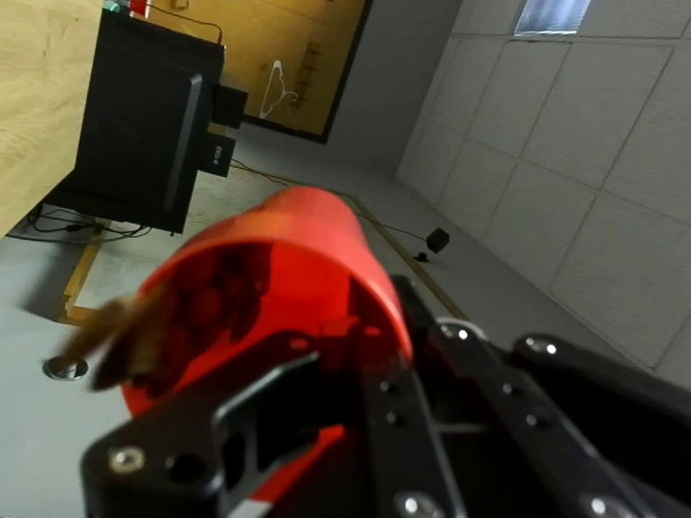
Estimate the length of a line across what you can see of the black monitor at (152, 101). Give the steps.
True size ≈ 34.2 cm
Opposite edges: (116, 220), (175, 31)
Size in pixels = √((175 − 116)² + (220 − 31)²) = 198 px
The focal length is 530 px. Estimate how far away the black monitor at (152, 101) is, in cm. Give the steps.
Depth = focal length × true size ÷ size in pixels = 530 × 34.2 ÷ 198 = 91.5 cm
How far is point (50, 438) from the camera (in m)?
0.548
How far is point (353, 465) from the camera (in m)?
0.087
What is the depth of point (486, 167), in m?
2.400
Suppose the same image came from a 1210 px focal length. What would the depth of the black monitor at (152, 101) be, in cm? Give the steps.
Depth = focal length × true size ÷ size in pixels = 1210 × 34.2 ÷ 198 = 209.0 cm
